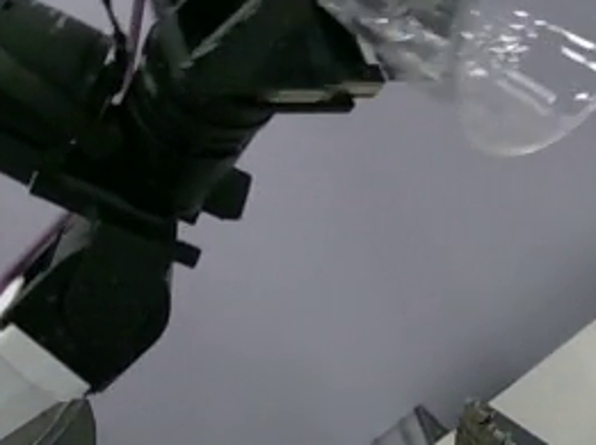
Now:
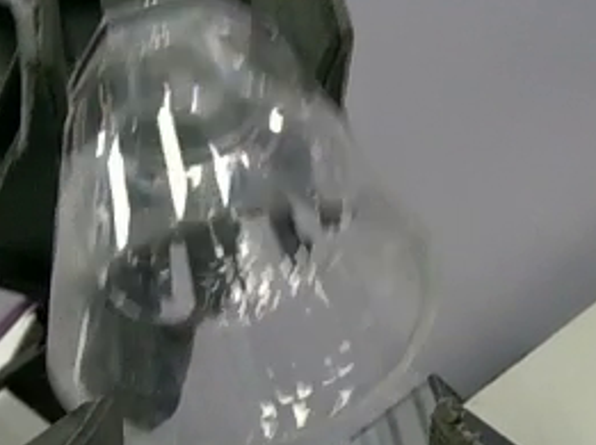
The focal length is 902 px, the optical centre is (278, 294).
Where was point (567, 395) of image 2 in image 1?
[548, 422]
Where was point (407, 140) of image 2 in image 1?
[398, 180]
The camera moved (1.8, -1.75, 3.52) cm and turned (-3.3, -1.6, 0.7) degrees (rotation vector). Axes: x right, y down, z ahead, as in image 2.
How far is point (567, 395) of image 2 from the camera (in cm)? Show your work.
Same point in image 1: (548, 422)
Lens distortion: small
Without the rotation = (548, 422) rotated by (3.3, 1.6, -0.7) degrees = (575, 367)
Shift in y = 367 - 395 = -28 px
Pixels from centre = 367 - 294 = 73 px
Depth = (focal length * move down - pixels from centre * move ahead) / shift = (902 * (-1.75) - 73 * 3.52) / (-28) = (-1578.5 - 256.96) / (-28) = -1835.46 / (-28) = 65.6 cm
